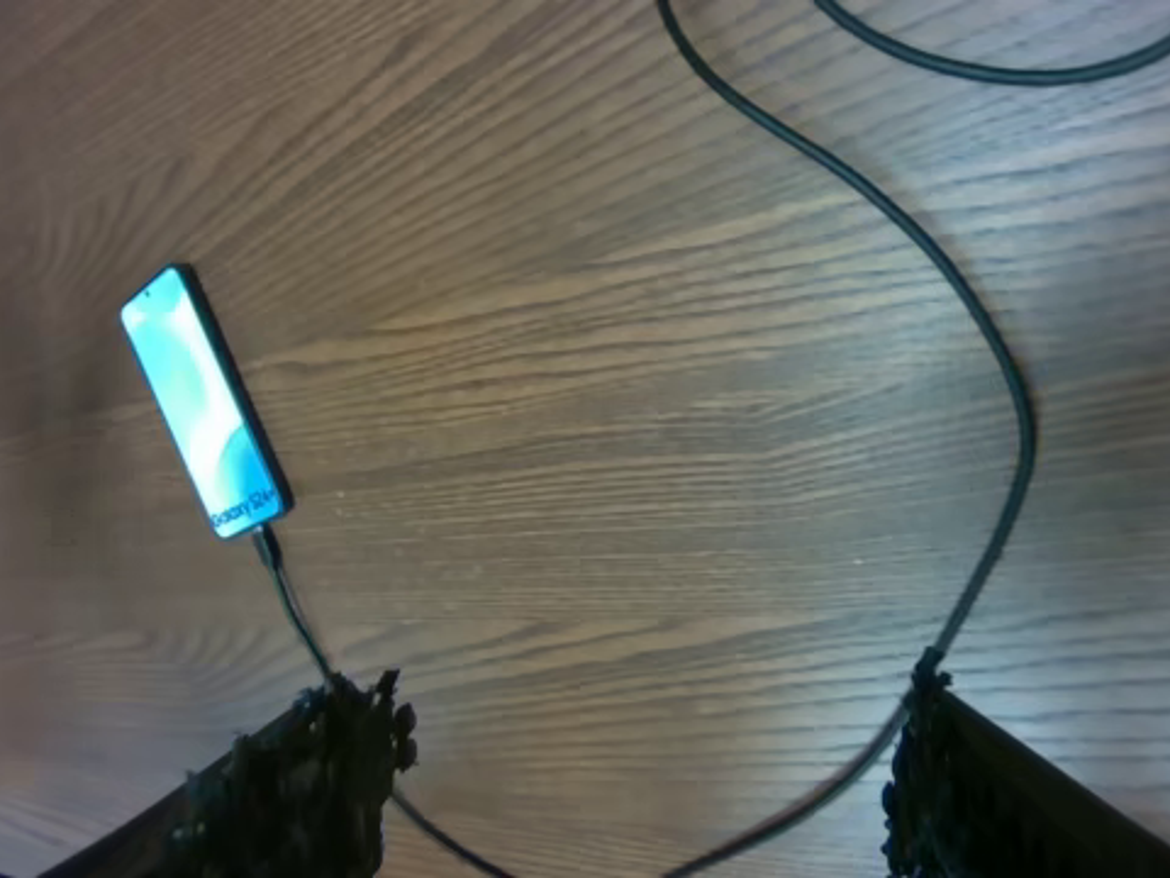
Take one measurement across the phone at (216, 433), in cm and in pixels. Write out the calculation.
Physical size ≈ 15.6 cm
Edges: (150, 282), (257, 525)
Size in the image = √((257 - 150)² + (525 - 282)²) = 266 px
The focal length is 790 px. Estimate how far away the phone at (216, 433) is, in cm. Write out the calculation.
Distance = focal length · physical size / size in the image = 790 · 15.6 / 266 = 46.3 cm
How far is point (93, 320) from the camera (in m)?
0.513
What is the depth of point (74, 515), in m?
0.580
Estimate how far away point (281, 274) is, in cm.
42.6
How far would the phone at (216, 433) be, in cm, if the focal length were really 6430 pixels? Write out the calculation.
Distance = focal length · physical size / size in the image = 6430 · 15.6 / 266 = 377.1 cm
